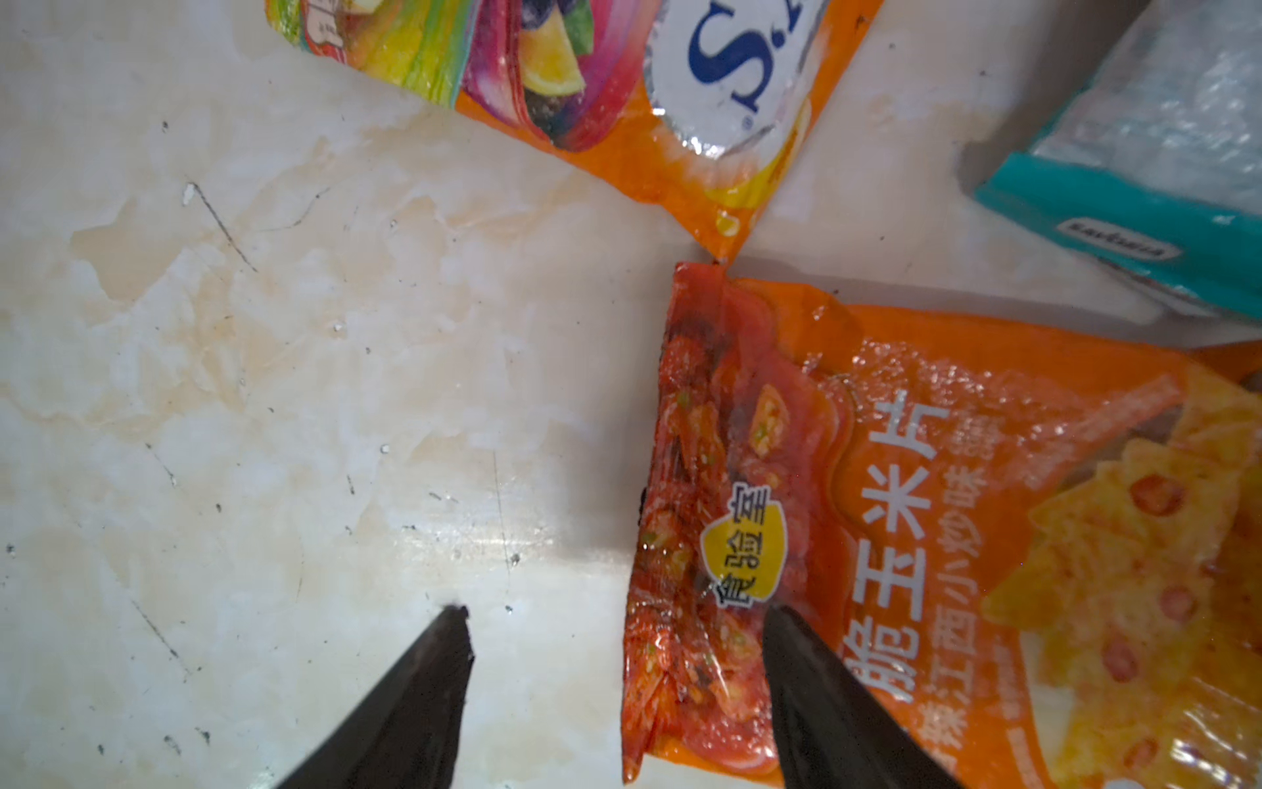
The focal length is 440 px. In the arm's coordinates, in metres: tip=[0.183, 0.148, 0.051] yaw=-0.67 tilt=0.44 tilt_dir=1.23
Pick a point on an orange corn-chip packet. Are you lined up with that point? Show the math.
Orange corn-chip packet: pixel (865, 445)
Where the gripper would land: (628, 541)
Error right in the image ≈ 0.064 m
Error up in the image ≈ 0.032 m
Image right, in the arm's axes = (cos(yaw), sin(yaw)) = (cos(-0.67), sin(-0.67)) = (0.784, -0.621)
Image up, in the arm's axes = (-sin(yaw), cos(yaw)) = (0.621, 0.784)
Move = error right × image right + error up × image up = 0.064 × (0.784, -0.621) + 0.032 × (0.621, 0.784) = (0.070, -0.015) m
Goal = tip + move = (0.183, 0.148) + (0.070, -0.015) = (0.253, 0.133) m
Distance to move = √(0.070² + (-0.015)²) = 0.072 m
Lined up (within 0.02 m)? 0.072 ≥ 0.02, so no
